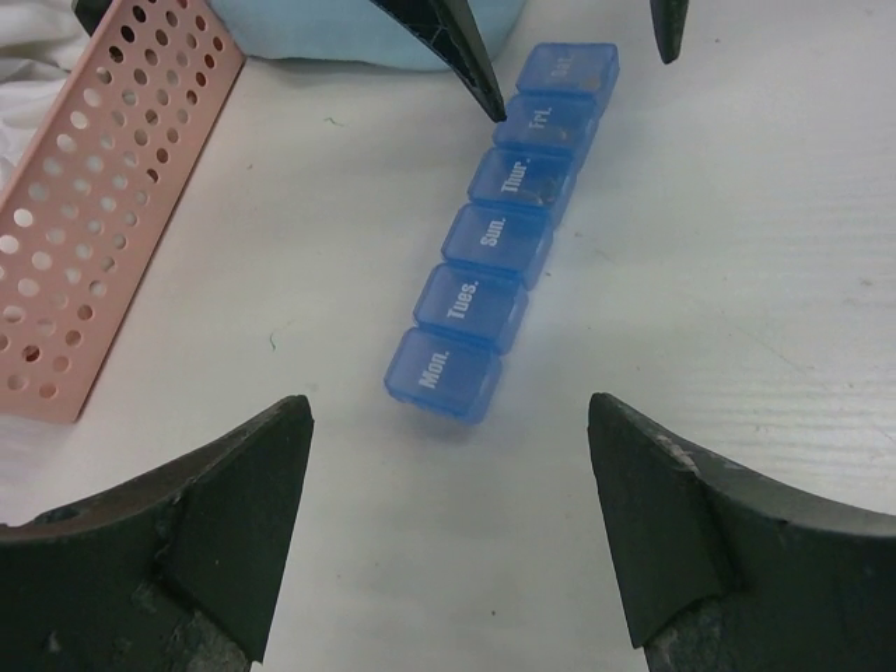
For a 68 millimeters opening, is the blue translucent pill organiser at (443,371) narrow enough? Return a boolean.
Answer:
true
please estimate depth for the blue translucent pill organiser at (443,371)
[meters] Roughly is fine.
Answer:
0.20
